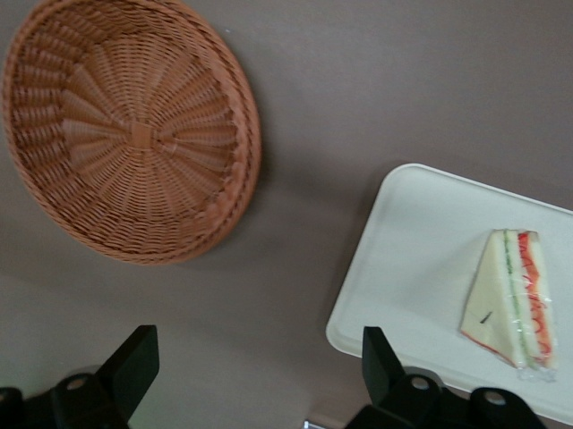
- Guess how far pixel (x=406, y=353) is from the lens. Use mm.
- Approximately 466 millimetres.
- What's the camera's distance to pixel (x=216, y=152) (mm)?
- Approximately 400 millimetres.
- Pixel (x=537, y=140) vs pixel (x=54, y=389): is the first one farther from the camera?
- Yes.
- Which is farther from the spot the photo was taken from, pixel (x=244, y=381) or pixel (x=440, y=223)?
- Pixel (x=244, y=381).
